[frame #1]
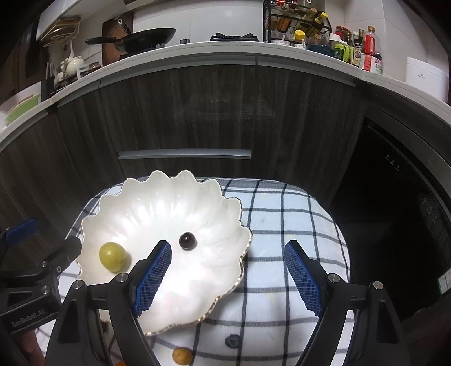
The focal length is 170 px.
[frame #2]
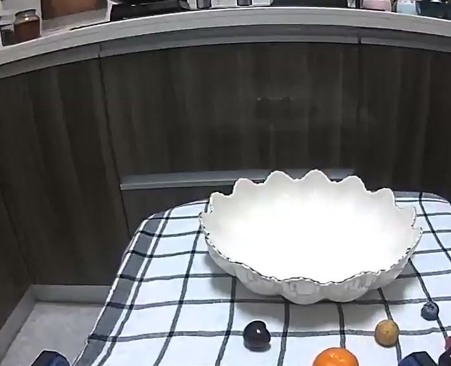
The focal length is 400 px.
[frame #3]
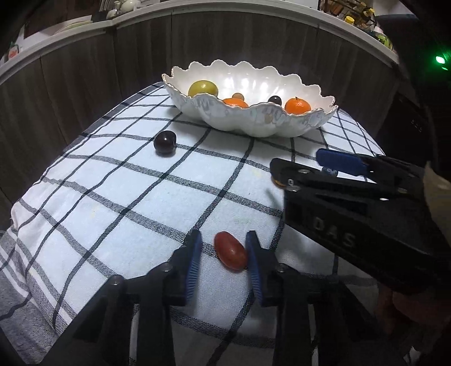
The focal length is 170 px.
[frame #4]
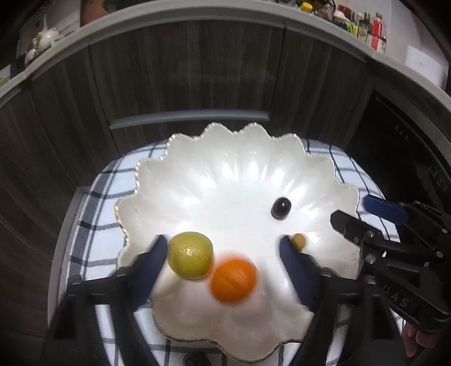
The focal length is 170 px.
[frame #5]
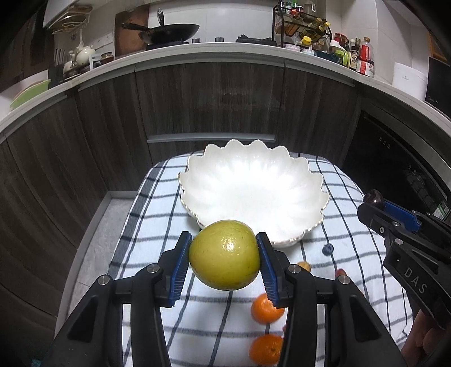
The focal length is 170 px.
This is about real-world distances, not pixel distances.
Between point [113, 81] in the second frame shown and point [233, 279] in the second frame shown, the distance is 61.1 centimetres.
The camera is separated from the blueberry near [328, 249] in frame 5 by 25.4 centimetres.
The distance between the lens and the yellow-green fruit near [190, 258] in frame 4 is 14.4 centimetres.
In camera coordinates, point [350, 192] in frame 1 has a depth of 56.2 centimetres.
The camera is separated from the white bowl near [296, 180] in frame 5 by 36.9 centimetres.
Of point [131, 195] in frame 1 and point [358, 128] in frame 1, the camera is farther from point [358, 128] in frame 1.
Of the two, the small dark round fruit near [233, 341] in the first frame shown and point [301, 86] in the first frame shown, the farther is point [301, 86] in the first frame shown.
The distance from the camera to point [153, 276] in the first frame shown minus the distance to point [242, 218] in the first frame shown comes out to -24.6 centimetres.
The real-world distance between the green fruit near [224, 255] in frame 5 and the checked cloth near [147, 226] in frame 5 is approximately 25.9 centimetres.
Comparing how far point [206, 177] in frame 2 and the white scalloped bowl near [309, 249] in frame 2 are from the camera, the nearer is the white scalloped bowl near [309, 249] in frame 2.
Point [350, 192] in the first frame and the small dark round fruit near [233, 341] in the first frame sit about 64.9 centimetres from each other.
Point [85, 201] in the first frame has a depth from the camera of 83.0 centimetres.
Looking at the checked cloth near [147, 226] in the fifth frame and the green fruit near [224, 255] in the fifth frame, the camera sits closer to the green fruit.
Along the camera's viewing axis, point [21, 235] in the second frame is 107.5 centimetres out.
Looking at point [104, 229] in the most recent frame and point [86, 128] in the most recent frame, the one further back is point [104, 229] in the most recent frame.
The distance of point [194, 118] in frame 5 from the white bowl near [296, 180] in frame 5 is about 50.1 centimetres.
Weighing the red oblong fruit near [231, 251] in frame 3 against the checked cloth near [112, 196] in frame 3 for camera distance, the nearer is the red oblong fruit.
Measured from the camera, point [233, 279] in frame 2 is 48.2 centimetres away.
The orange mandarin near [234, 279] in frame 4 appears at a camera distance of 11.9 centimetres.
